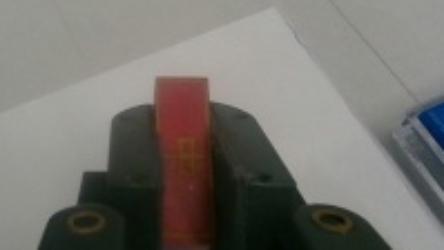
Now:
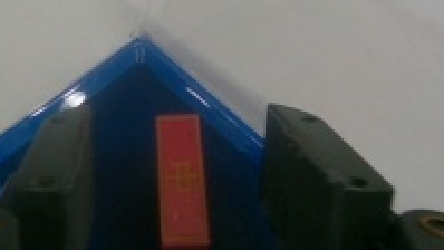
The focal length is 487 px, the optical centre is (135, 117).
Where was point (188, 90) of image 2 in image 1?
out of view
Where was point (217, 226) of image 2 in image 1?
out of view
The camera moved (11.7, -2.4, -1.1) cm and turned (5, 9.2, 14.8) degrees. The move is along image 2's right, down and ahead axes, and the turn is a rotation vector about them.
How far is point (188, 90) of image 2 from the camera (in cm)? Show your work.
In image 1: out of view, so can't triangulate
Estimated depth ≈ 17.0 cm
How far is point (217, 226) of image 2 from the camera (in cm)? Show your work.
In image 1: out of view, so can't triangulate
Estimated depth ≈ 14.7 cm
